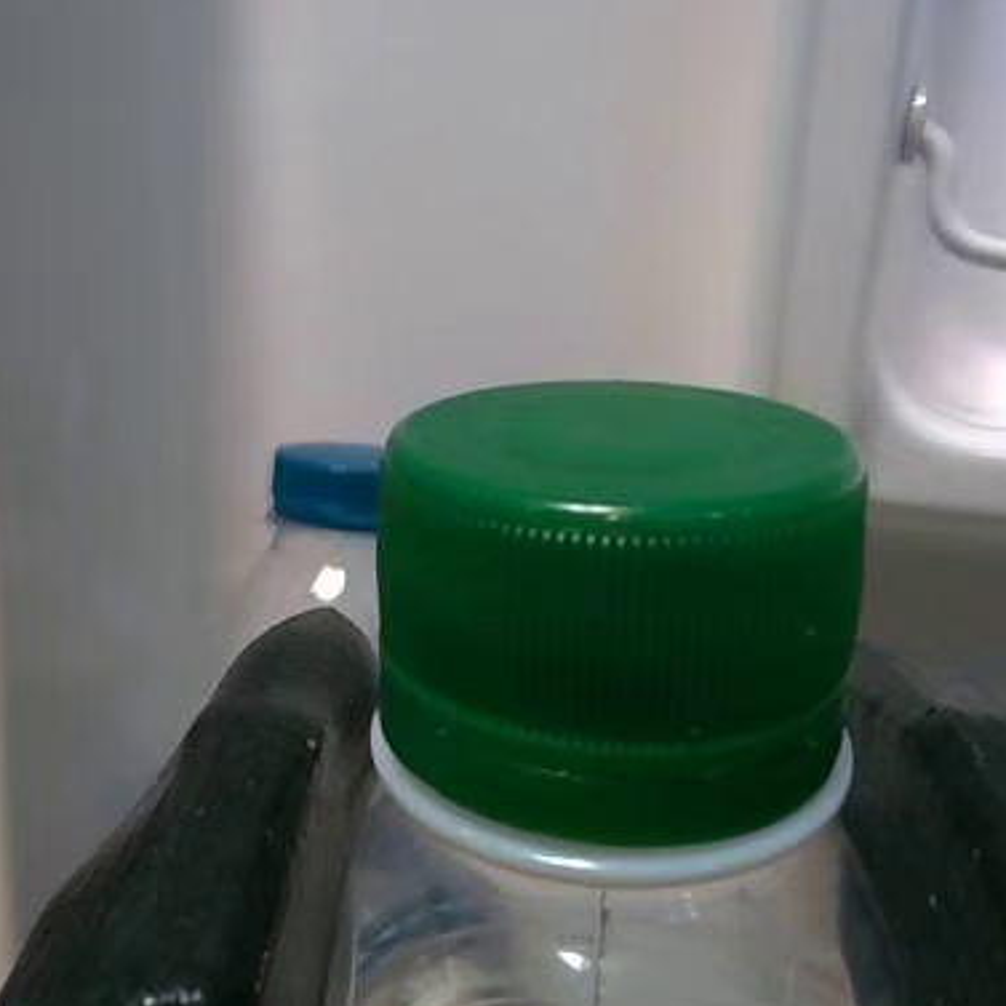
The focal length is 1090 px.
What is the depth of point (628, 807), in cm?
6.4
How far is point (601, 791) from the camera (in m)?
0.064
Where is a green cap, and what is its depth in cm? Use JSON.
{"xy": [617, 599], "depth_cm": 6.0}
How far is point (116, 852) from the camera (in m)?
0.064
